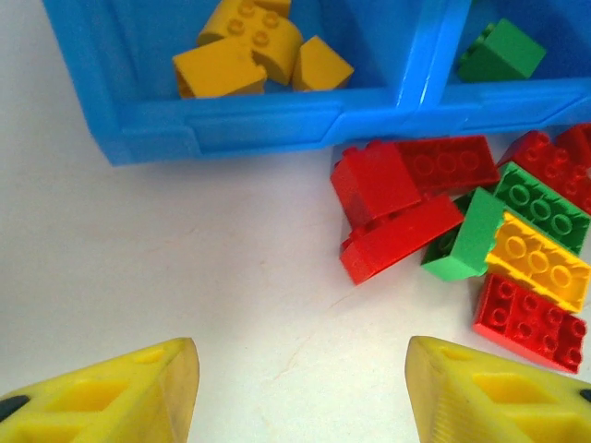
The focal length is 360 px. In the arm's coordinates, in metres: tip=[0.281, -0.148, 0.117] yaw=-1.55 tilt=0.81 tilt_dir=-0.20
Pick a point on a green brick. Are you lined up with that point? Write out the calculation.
Green brick: at (499, 51)
Going straight down, the gripper lands at: (259, 351)
Error right in the picture ≈ 0.149 m
Error up in the picture ≈ 0.184 m
Picture right, in the arm's axes = (cos(yaw), sin(yaw)) = (cos(-1.55), sin(-1.55)) = (0.021, -1.000)
Picture up, in the arm's axes = (-sin(yaw), cos(yaw)) = (1.000, 0.021)
Move = error right · picture right + error up · picture up = 0.149 · (0.021, -1.000) + 0.184 · (1.000, 0.021) = (0.187, -0.145) m
New position = tip + move = (0.281, -0.148) + (0.187, -0.145) = (0.468, -0.293) m
Distance to move = √(0.187² + (-0.145)²) = 0.237 m
Lined up (within 0.02 m)? 0.237 ≥ 0.02, so no
